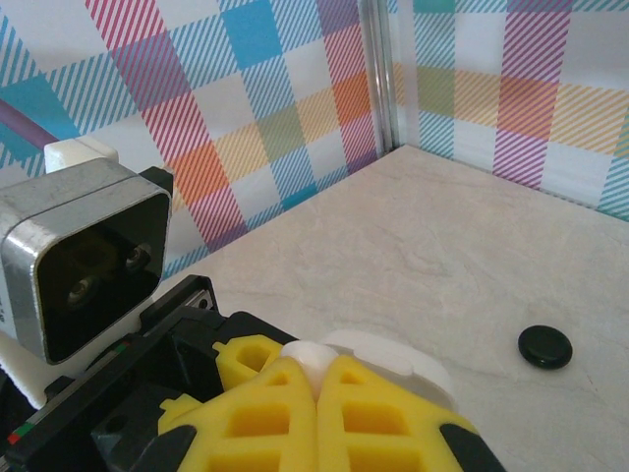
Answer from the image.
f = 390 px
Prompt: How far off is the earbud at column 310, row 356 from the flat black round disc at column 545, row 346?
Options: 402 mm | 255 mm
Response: 402 mm

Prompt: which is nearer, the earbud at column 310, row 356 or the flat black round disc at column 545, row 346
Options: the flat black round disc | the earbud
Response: the earbud

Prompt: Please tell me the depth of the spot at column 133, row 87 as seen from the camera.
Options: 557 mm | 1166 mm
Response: 557 mm

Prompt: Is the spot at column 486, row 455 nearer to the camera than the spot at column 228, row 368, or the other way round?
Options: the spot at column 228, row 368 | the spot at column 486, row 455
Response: the spot at column 486, row 455

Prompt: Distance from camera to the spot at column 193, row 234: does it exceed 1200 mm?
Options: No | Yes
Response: No

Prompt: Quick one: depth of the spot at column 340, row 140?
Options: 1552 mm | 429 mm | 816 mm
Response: 816 mm

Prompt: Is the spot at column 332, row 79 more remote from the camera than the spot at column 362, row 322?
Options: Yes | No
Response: Yes

